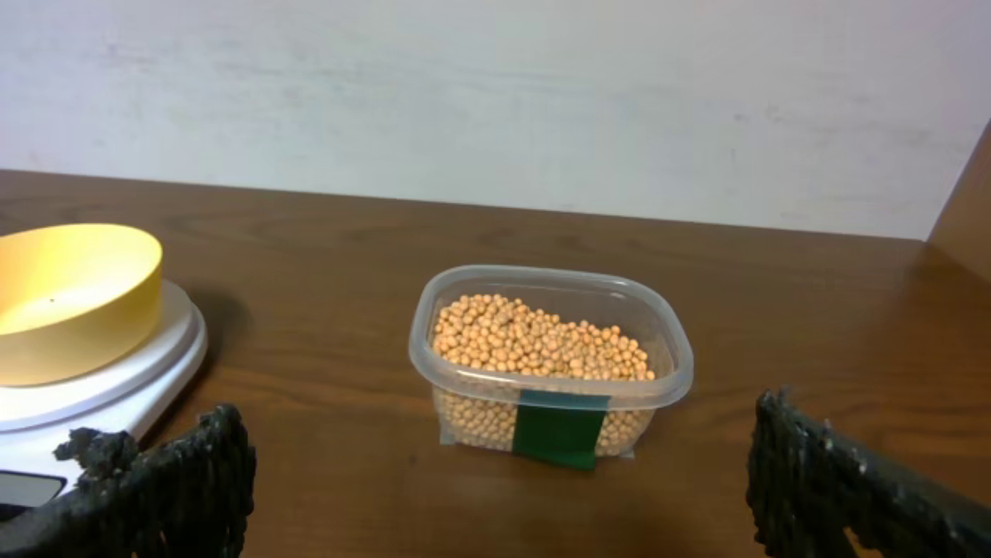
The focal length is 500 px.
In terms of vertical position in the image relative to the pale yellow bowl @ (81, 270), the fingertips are further down.
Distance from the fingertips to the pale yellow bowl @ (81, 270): 0.360 m.
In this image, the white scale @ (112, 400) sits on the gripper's left.
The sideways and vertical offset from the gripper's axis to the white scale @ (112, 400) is 0.212 m left and 0.107 m down.
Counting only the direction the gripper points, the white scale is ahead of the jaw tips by 0.150 m.
